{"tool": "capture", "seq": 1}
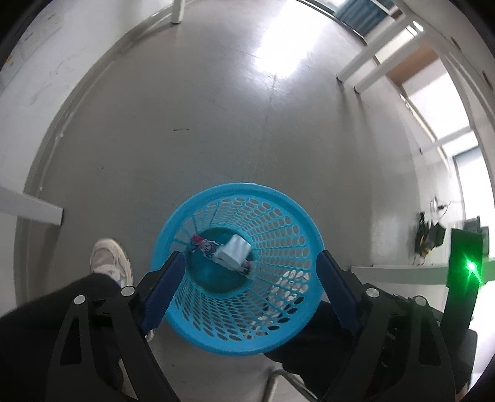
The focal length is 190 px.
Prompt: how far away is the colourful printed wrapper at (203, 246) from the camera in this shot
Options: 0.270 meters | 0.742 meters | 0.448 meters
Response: 0.448 meters

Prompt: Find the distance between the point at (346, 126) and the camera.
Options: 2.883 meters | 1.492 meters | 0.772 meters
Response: 0.772 meters

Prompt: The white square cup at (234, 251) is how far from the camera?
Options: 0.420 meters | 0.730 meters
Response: 0.420 meters

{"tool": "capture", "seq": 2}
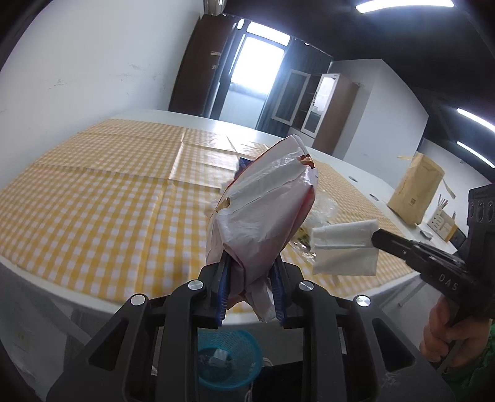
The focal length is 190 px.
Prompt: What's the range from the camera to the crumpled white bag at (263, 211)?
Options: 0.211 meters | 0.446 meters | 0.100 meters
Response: 0.100 meters

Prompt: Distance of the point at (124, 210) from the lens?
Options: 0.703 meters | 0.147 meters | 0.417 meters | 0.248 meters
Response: 0.248 meters

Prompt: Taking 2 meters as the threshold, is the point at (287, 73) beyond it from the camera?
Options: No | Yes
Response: Yes

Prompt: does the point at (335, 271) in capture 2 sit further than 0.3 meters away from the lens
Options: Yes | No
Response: No

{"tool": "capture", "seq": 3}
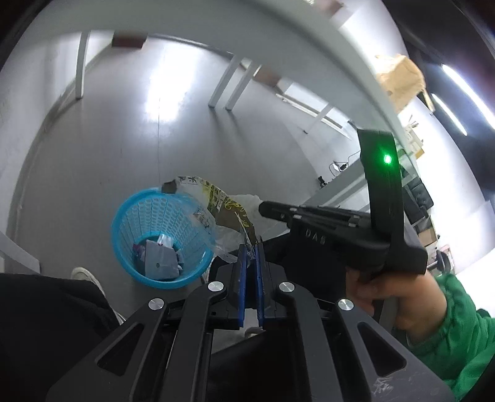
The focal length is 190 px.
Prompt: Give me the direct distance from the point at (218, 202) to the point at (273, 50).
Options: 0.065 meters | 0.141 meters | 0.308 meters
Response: 0.141 meters

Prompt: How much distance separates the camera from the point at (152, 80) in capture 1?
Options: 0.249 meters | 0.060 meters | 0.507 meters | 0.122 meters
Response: 0.507 meters

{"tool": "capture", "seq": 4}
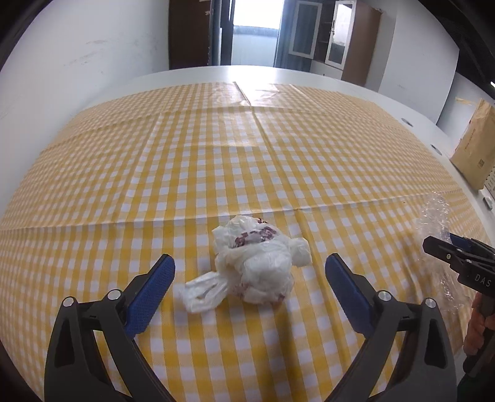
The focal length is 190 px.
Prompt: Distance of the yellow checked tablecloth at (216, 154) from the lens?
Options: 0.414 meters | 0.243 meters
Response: 0.243 meters

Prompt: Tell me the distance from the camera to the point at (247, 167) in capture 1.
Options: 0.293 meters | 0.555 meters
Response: 0.555 meters

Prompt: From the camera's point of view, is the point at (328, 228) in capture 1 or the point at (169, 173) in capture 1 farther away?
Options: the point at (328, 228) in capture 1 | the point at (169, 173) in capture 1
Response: the point at (328, 228) in capture 1

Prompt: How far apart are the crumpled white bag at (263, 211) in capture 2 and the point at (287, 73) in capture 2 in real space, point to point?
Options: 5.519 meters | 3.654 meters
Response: 3.654 meters

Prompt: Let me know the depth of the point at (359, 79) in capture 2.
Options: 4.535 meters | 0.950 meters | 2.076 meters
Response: 2.076 meters

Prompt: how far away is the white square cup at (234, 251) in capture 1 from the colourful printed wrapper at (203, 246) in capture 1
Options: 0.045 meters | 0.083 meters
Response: 0.083 meters

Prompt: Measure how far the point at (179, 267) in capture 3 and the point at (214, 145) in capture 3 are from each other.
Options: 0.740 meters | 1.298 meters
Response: 0.740 meters

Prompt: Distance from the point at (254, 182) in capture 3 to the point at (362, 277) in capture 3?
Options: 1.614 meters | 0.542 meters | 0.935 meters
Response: 0.935 meters

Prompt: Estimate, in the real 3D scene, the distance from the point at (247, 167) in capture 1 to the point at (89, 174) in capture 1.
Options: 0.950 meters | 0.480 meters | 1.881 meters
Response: 0.480 meters

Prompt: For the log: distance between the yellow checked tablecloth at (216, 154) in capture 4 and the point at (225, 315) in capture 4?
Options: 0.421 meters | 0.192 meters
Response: 0.192 meters

